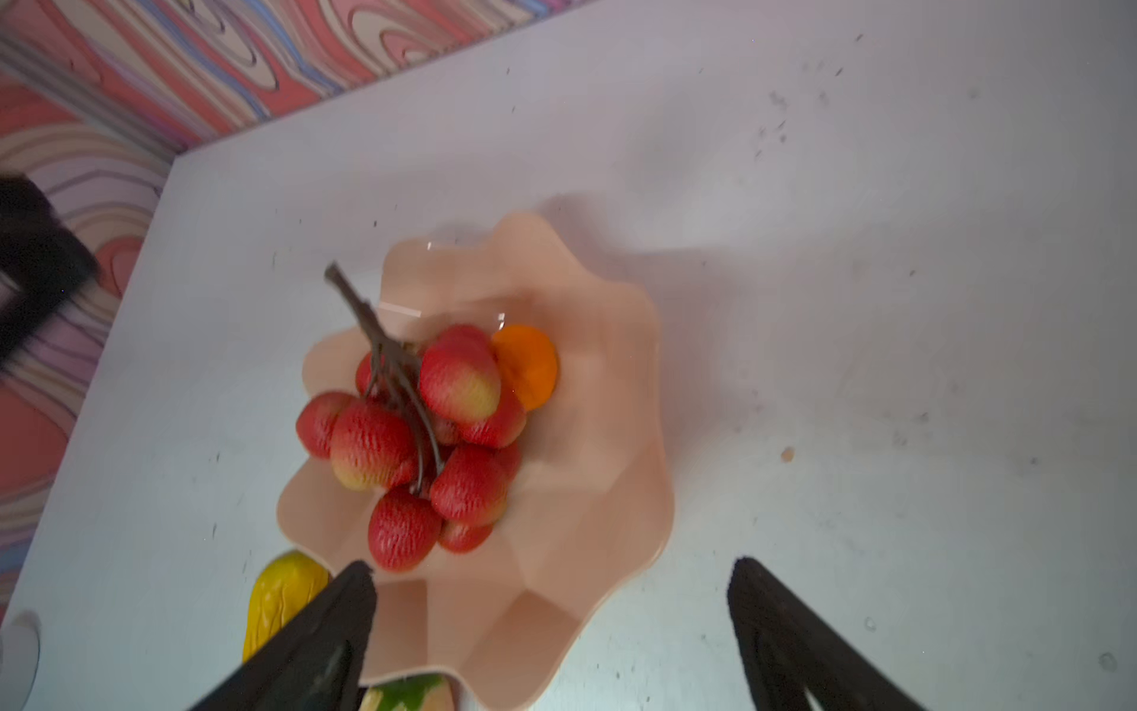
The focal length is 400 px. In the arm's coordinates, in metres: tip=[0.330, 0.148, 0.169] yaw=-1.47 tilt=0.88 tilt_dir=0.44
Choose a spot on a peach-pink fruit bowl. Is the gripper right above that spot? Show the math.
Peach-pink fruit bowl: pixel (483, 615)
Going straight down, the gripper lands at: (625, 545)
Offset right in the picture ≈ -0.083 m
Offset up in the picture ≈ -0.036 m
Picture right, in the arm's axes = (cos(yaw), sin(yaw)) = (cos(-1.47), sin(-1.47)) = (0.101, -0.995)
Picture up, in the arm's axes = (-sin(yaw), cos(yaw)) = (0.995, 0.101)
Move = offset right × picture right + offset up × picture up = -0.083 × (0.101, -0.995) + (-0.036) × (0.995, 0.101) = (-0.044, 0.079) m
Goal = tip + move = (0.330, 0.148) + (-0.044, 0.079) = (0.286, 0.227) m
Length of the move = √((-0.044)² + 0.079²) = 0.090 m
Lined up (within 0.02 m)? 0.090 ≥ 0.02, so no
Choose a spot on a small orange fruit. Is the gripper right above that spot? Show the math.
Small orange fruit: pixel (523, 346)
Going straight down, the gripper lands at: (625, 545)
Offset right in the picture ≈ -0.057 m
Offset up in the picture ≈ 0.102 m
Picture right, in the arm's axes = (cos(yaw), sin(yaw)) = (cos(-1.47), sin(-1.47)) = (0.101, -0.995)
Picture up, in the arm's axes = (-sin(yaw), cos(yaw)) = (0.995, 0.101)
Move = offset right × picture right + offset up × picture up = -0.057 × (0.101, -0.995) + 0.102 × (0.995, 0.101) = (0.096, 0.067) m
Goal = tip + move = (0.330, 0.148) + (0.096, 0.067) = (0.426, 0.215) m
Length of the move = √(0.096² + 0.067²) = 0.117 m
Lined up (within 0.02 m)? 0.117 ≥ 0.02, so no
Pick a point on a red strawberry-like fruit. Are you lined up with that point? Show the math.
Red strawberry-like fruit: pixel (404, 527)
Going straight down, the gripper lands at: (625, 545)
Offset right in the picture ≈ -0.109 m
Offset up in the picture ≈ 0.007 m
Picture right, in the arm's axes = (cos(yaw), sin(yaw)) = (cos(-1.47), sin(-1.47)) = (0.101, -0.995)
Picture up, in the arm's axes = (-sin(yaw), cos(yaw)) = (0.995, 0.101)
Move = offset right × picture right + offset up × picture up = -0.109 × (0.101, -0.995) + 0.007 × (0.995, 0.101) = (-0.004, 0.109) m
Goal = tip + move = (0.330, 0.148) + (-0.004, 0.109) = (0.326, 0.257) m
Length of the move = √((-0.004)² + 0.109²) = 0.109 m
Lined up (within 0.02 m)? 0.109 ≥ 0.02, so no
